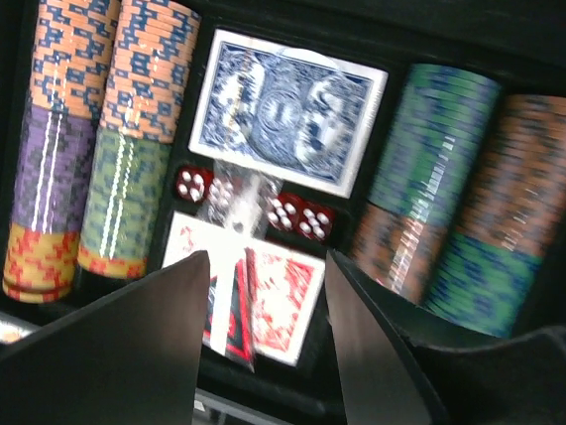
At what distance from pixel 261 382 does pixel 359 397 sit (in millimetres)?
125

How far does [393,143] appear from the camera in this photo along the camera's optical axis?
188 millimetres

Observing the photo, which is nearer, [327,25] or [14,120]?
[327,25]

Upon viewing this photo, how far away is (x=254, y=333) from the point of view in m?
0.223

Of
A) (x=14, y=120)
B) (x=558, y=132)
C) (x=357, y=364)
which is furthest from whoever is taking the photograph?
(x=14, y=120)

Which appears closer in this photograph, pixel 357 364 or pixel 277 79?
pixel 357 364

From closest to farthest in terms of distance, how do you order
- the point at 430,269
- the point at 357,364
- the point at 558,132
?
the point at 357,364 → the point at 558,132 → the point at 430,269

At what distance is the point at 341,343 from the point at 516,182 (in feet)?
0.369

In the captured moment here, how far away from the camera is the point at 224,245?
8.59 inches

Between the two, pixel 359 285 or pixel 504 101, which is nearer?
pixel 359 285

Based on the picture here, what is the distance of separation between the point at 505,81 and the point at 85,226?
0.219 meters

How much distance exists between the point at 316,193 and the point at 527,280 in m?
0.107

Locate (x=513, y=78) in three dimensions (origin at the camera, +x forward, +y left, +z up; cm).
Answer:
(16.9, -9.9, 5.7)

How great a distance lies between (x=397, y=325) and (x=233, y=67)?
16.5cm

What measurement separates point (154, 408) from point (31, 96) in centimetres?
19.1

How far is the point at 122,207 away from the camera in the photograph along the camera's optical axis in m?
0.204

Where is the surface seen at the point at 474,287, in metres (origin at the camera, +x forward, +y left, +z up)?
(0.182, -0.089, -0.035)

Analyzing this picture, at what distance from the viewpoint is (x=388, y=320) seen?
8.3cm

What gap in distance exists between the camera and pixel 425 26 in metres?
0.162

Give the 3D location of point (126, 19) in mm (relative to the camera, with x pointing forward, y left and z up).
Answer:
(186, 76, 94)

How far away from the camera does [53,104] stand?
19.9cm

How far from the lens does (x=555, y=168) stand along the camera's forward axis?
0.168 meters

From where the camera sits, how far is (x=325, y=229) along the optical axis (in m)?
0.210
